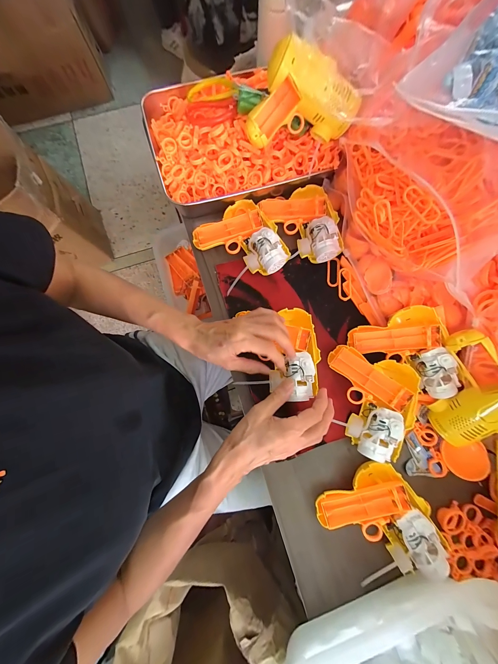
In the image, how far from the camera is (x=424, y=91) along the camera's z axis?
267 mm

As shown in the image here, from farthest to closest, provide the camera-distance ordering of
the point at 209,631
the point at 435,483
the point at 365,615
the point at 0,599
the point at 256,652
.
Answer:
the point at 209,631 > the point at 256,652 > the point at 435,483 > the point at 365,615 > the point at 0,599

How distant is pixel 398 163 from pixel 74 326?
41.7 centimetres

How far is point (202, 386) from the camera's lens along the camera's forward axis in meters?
0.482

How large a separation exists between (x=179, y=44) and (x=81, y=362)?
6.704 ft

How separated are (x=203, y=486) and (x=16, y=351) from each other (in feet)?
0.731

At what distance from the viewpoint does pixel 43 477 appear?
164 millimetres

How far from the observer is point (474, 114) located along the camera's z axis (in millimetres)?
246

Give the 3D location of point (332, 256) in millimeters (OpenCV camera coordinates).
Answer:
(137, -123, 390)

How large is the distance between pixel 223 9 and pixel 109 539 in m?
1.173

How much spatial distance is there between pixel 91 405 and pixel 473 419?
0.444 m

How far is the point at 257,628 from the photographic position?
0.383 meters

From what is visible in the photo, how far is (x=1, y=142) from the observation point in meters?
0.831

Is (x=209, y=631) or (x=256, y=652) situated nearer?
(x=256, y=652)

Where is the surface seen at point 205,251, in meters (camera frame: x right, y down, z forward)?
(-0.074, -0.139, 0.412)

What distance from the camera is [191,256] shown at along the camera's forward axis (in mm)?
653

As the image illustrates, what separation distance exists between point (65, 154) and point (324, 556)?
6.365 feet

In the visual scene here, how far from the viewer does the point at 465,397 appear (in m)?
0.324

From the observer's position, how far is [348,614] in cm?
28.6

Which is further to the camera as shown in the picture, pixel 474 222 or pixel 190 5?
pixel 190 5

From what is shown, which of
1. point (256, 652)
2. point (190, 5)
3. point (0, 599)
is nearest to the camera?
point (0, 599)

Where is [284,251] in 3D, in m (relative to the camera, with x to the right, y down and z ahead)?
(0.058, -0.130, 0.383)

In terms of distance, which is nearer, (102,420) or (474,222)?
(102,420)
